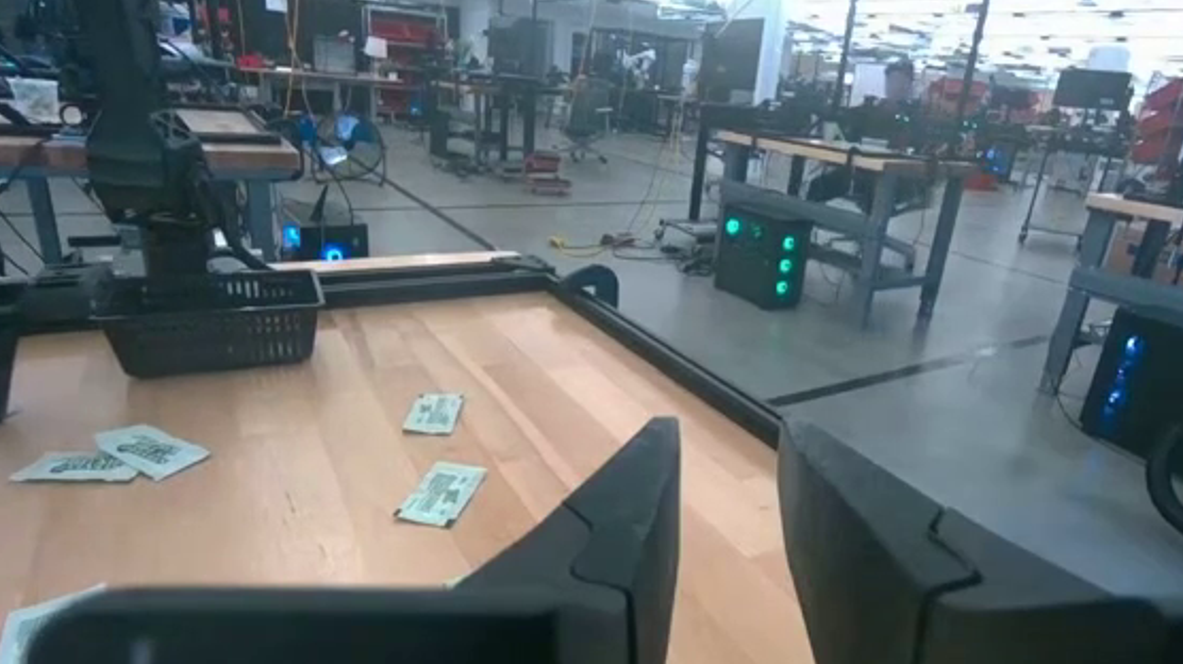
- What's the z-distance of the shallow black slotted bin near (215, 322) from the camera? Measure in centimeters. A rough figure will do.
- 53cm
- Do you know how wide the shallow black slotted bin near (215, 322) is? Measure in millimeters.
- 80mm
